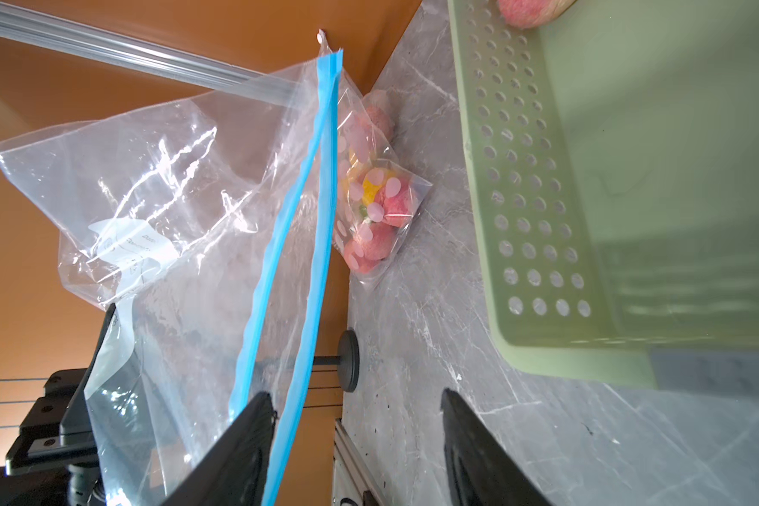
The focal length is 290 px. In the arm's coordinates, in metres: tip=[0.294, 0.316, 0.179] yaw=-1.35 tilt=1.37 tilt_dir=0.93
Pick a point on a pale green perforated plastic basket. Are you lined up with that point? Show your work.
Pale green perforated plastic basket: at (620, 105)
Spot straight below the gripper: (680, 396)
Error right in the image ≈ 0.022 m (as if seen from straight overhead; perspective puts the point's pixel left of the landing spot)
Error up in the image ≈ 0.150 m
Image right, in the arm's axes = (cos(yaw), sin(yaw)) = (cos(-1.35), sin(-1.35)) = (0.219, -0.976)
Image up, in the arm's axes = (-sin(yaw), cos(yaw)) = (0.976, 0.219)
Move = error right × image right + error up × image up = 0.022 × (0.219, -0.976) + 0.150 × (0.976, 0.219) = (0.151, 0.011) m
New position = tip + move = (0.294, 0.316) + (0.151, 0.011) = (0.445, 0.327) m
Length of the move = √(0.151² + 0.011²) = 0.151 m
Lined up (within 0.02 m)? 0.151 ≥ 0.02, so no
